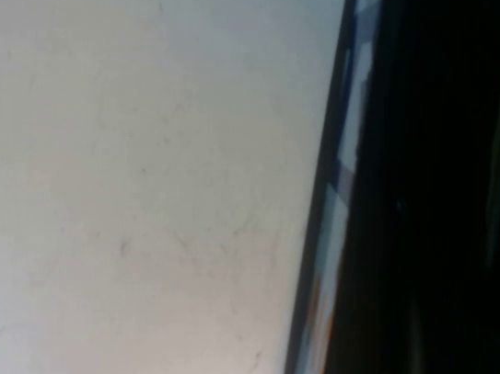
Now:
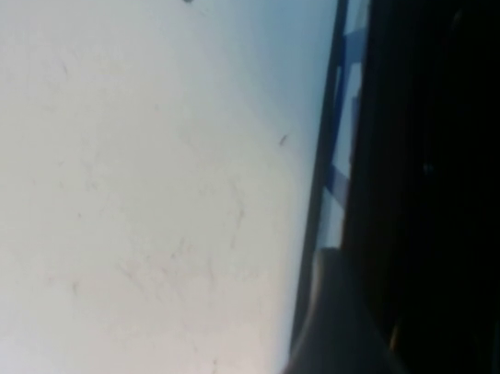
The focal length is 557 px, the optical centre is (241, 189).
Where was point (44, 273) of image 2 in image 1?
[93, 226]
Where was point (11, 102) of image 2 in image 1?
[94, 33]
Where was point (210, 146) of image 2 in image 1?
[301, 120]
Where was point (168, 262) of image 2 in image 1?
[229, 238]
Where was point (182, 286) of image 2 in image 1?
[239, 266]
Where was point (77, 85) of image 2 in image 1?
[170, 27]
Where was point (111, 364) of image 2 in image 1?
[146, 337]
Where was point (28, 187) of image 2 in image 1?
[93, 130]
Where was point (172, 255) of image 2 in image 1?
[235, 232]
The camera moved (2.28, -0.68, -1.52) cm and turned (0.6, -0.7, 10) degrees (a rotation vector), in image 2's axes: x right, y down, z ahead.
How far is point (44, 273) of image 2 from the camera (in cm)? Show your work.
In image 1: (93, 226)
Lens distortion: small
Corrected for the turn = (93, 226) rotated by (-0.6, 0.7, -10) degrees = (109, 256)
Disparity in x = 109 - 44 = 65 px
Pixels from centre = 109 - 241 = -132 px
Depth = (focal length * move right - pixels from centre * move ahead) / disparity = (557 * 2.28 - (-132) * (-1.52)) / 65 = (1269.96 - 200.64) / 65 = 1069.32 / 65 = 16.5 cm
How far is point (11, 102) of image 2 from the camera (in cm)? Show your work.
In image 1: (94, 33)
Lens distortion: small
Corrected for the turn = (94, 33) rotated by (-0.6, 0.7, -10) degrees = (77, 67)
Disparity in x = 77 - 11 = 66 px
Pixels from centre = 77 - 241 = -164 px
Depth = (focal length * move right - pixels from centre * move ahead) / disparity = (557 * 2.28 - (-164) * (-1.52)) / 66 = (1269.96 - 249.28) / 66 = 1020.68 / 66 = 15.5 cm
